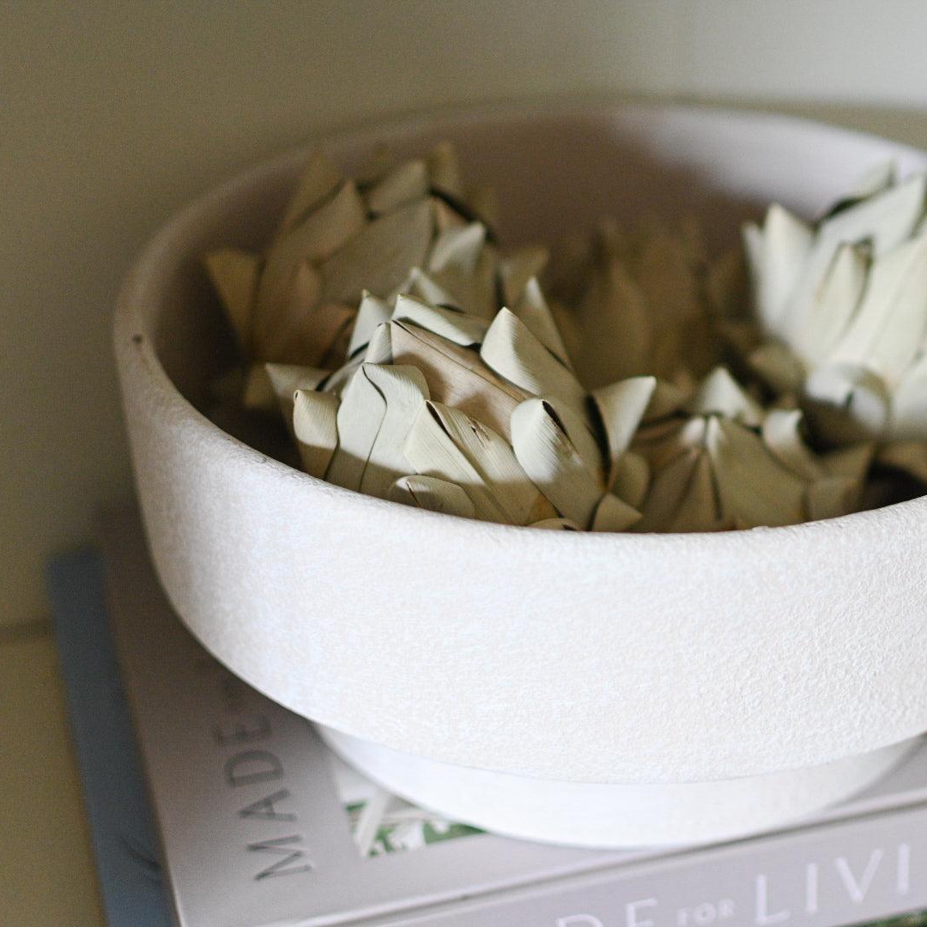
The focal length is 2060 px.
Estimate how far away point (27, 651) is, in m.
0.79
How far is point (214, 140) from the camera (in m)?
0.74
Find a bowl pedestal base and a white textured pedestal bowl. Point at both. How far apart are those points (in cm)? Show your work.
Bowl pedestal base: pixel (613, 801), depth ≈ 61.9 cm
White textured pedestal bowl: pixel (609, 599), depth ≈ 53.5 cm
Gap in the image plane ≈ 6.6 cm
Depth gap = 61.9 − 53.5 = 8.4 cm
Distance = √(gap in the image plane² + depth gap²) = √(6.6² + 8.4²) = 10.7 cm
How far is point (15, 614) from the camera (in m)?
0.80
